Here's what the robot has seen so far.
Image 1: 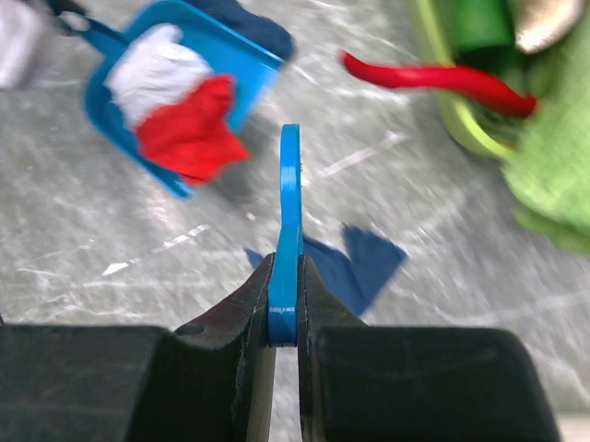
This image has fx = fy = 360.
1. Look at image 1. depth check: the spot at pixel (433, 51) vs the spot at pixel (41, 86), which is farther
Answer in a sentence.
The spot at pixel (41, 86), it's more distant.
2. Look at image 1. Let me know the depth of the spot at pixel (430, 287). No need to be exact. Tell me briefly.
Somewhere near 0.36 meters.
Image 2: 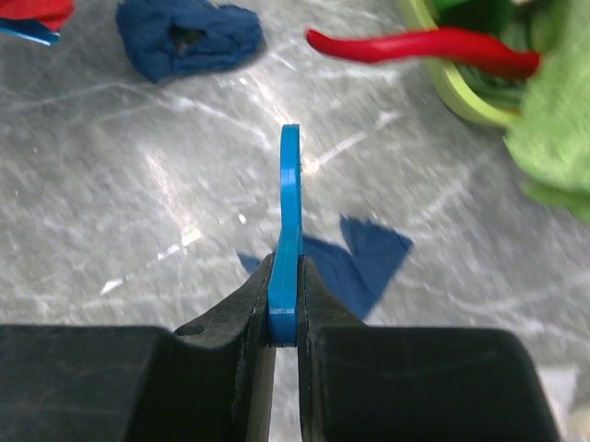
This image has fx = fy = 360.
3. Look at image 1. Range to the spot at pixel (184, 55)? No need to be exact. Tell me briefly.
Approximately 0.27 meters.
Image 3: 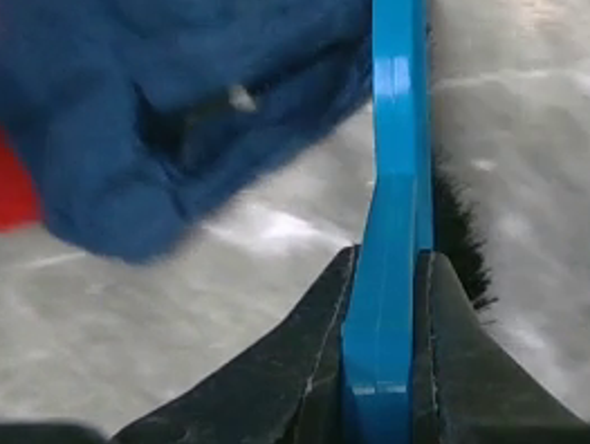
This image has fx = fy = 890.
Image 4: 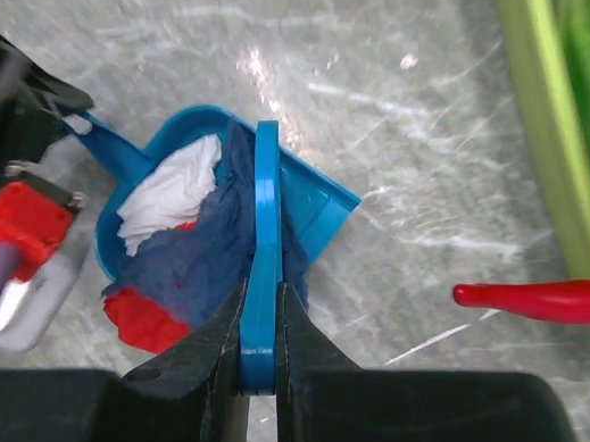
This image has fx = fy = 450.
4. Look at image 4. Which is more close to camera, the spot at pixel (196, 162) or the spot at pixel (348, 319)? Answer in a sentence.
I'd say the spot at pixel (196, 162).
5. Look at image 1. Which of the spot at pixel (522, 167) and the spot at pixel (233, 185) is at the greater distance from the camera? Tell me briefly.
The spot at pixel (233, 185), by depth.
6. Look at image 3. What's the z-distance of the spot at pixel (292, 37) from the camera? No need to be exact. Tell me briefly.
0.22 meters.
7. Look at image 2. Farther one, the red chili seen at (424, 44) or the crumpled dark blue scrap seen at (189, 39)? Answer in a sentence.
The crumpled dark blue scrap is farther.
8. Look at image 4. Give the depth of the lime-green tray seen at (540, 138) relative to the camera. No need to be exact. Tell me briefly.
Approximately 0.27 meters.
